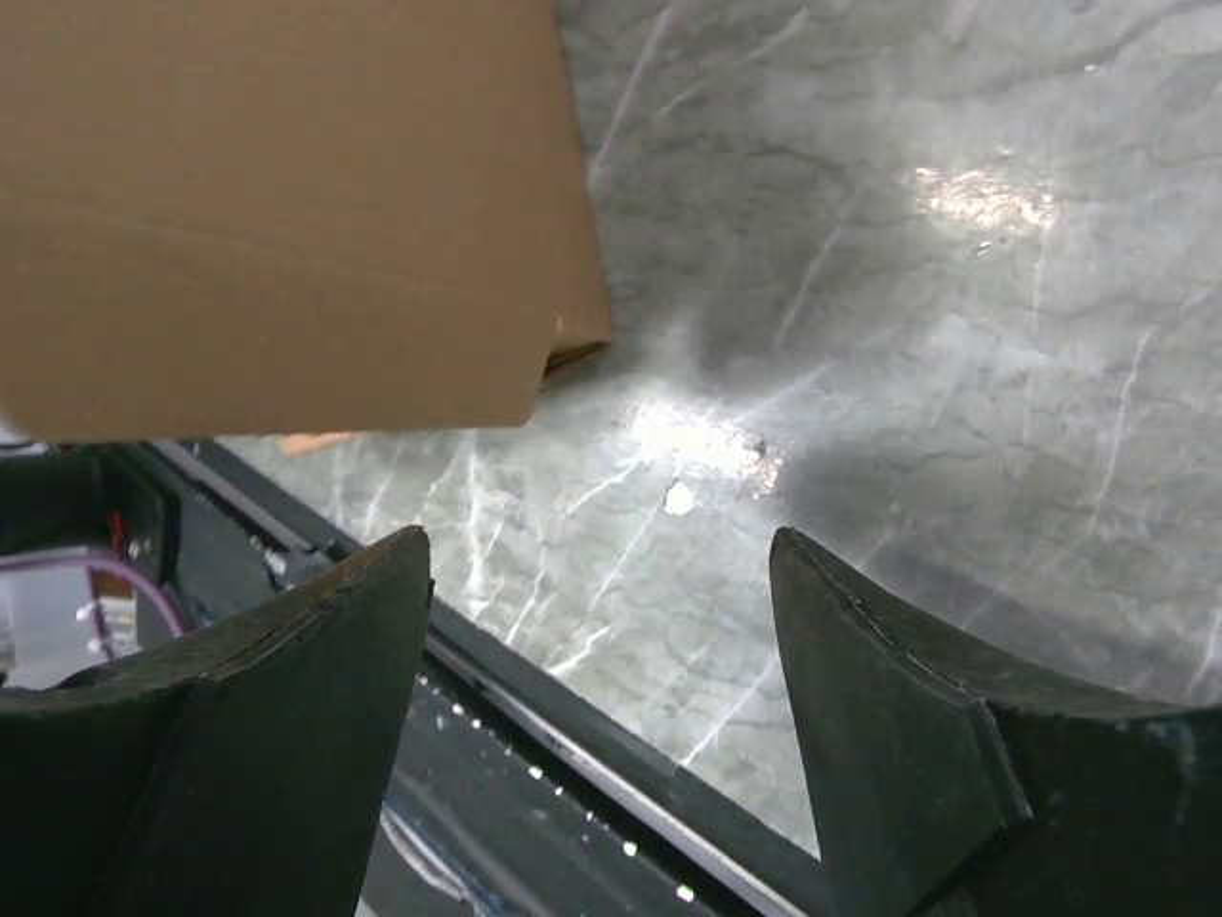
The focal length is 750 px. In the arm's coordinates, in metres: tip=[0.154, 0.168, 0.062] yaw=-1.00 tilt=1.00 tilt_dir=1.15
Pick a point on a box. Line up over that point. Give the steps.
Box: at (291, 214)
Spot straight below the gripper: (747, 512)
Error right in the picture: about -0.018 m
Error up in the picture: about 0.059 m
Picture right, in the arm's axes = (cos(yaw), sin(yaw)) = (cos(-1.00), sin(-1.00)) = (0.540, -0.841)
Picture up, in the arm's axes = (-sin(yaw), cos(yaw)) = (0.841, 0.540)
Move = error right * picture right + error up * picture up = -0.018 * (0.540, -0.841) + 0.059 * (0.841, 0.540) = (0.040, 0.047) m
Target = tip + move = (0.154, 0.168) + (0.040, 0.047) = (0.194, 0.215) m
Length of the move = sqrt(0.040^2 + 0.047^2) = 0.062 m
Lined up before the move (within 0.02 m)? 0.062 >= 0.02, so no
